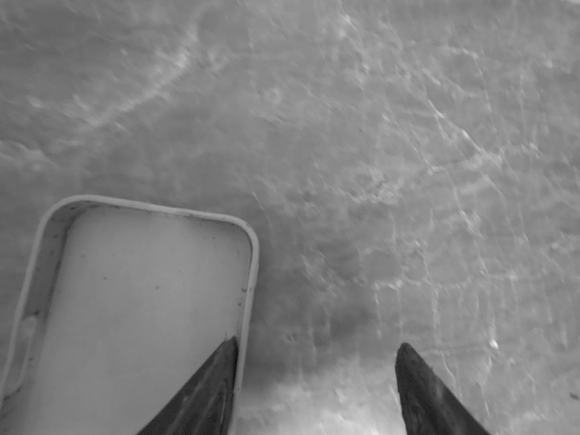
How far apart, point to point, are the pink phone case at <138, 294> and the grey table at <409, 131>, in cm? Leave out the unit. 13.9
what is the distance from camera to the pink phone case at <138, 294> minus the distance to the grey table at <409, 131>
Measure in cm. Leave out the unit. -2.2
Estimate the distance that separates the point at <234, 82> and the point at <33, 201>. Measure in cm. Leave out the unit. 8.8
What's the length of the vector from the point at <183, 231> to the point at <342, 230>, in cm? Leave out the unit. 6.8
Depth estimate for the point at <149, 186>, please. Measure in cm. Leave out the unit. 10.6
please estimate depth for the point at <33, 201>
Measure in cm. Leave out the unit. 10.1
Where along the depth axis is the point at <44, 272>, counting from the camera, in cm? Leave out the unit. 9.4
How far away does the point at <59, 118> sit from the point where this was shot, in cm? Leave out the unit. 10.4
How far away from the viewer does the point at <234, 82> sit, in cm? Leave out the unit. 11.3
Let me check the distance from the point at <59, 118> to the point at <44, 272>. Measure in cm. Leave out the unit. 5.5
